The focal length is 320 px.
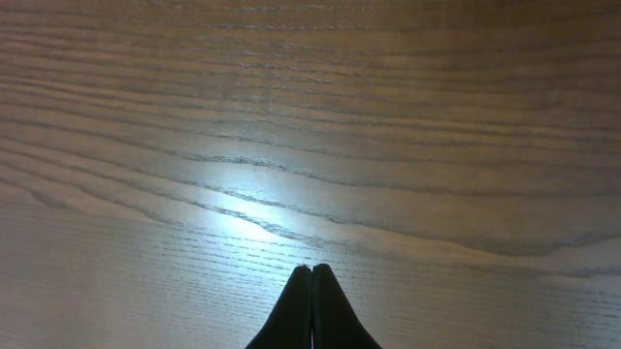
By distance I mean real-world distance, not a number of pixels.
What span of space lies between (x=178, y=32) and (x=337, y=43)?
0.292 ft

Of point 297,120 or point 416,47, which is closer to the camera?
point 416,47

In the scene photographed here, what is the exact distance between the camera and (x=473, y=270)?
0.625 feet

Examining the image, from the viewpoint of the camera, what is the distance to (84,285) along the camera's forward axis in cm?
25.4

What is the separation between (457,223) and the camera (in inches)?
7.19

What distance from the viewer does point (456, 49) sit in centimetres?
15.3

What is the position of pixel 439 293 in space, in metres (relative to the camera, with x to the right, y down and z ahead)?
(0.084, 0.077, 0.200)

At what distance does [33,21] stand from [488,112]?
0.868ft

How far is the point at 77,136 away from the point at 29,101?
3.7 cm

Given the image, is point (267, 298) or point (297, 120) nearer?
point (297, 120)

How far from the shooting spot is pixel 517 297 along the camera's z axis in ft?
0.628

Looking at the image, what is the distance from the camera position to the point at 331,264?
0.206m

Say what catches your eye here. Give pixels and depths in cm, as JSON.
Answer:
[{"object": "table", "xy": [438, 115], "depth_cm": 16.5}]

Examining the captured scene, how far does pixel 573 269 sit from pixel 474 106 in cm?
11.4

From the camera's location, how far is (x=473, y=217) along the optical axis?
180 millimetres

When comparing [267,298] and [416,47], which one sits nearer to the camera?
[416,47]

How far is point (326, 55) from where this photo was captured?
0.165m

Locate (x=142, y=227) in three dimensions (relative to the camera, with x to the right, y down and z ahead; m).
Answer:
(-0.118, 0.039, 0.224)
